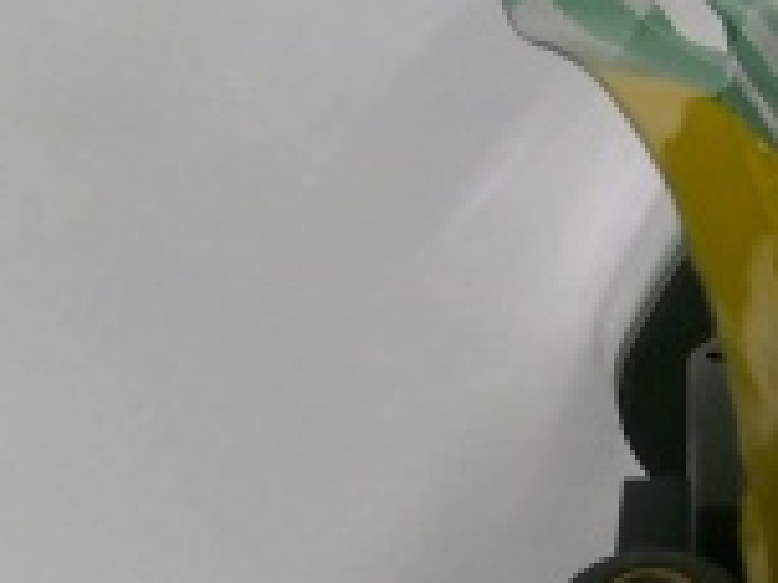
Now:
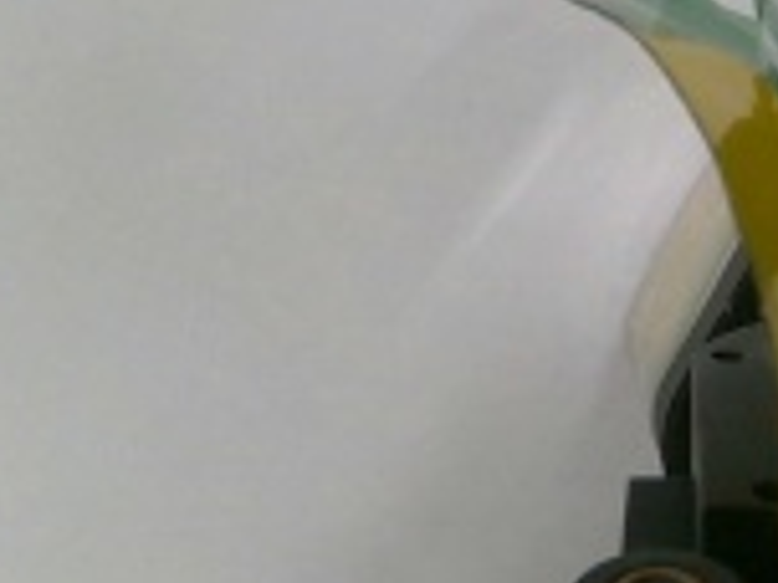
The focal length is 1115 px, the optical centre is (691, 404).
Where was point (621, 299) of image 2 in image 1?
[593, 297]
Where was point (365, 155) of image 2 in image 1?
[344, 148]
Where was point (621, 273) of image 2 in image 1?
[593, 272]
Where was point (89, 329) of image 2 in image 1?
[61, 313]
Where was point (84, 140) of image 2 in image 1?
[67, 125]
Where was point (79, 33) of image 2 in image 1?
[68, 20]
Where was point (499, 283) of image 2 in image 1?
[471, 279]
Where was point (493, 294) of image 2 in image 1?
[466, 289]
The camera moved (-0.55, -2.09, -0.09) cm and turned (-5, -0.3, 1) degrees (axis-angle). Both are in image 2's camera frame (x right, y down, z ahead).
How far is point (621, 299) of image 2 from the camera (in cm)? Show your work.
Same point in image 1: (593, 297)
Lens distortion: small
Without the rotation = (593, 297) rotated by (5, 0.3, -1) degrees = (595, 200)
Disparity in y = 200 - 299 = -99 px
Pixels from centre = 200 - 404 = -204 px
Depth = (focal length · move down - pixels from centre · move ahead) / disparity = (1115 · (-2.09) - (-204) · (-0.09)) / (-99) = (-2330.35 - 18.36) / (-99) = -2348.71 / (-99) = 23.7 cm
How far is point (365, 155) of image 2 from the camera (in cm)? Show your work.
Same point in image 1: (344, 148)
Lens distortion: small
Without the rotation = (344, 148) rotated by (5, 0.3, -1) degrees = (337, 50)
Disparity in y = 50 - 155 = -105 px
Pixels from centre = 50 - 404 = -354 px
Depth = (focal length · move down - pixels from centre · move ahead) / disparity = (1115 · (-2.09) - (-354) · (-0.09)) / (-105) = (-2330.35 - 31.86) / (-105) = -2362.21 / (-105) = 22.5 cm
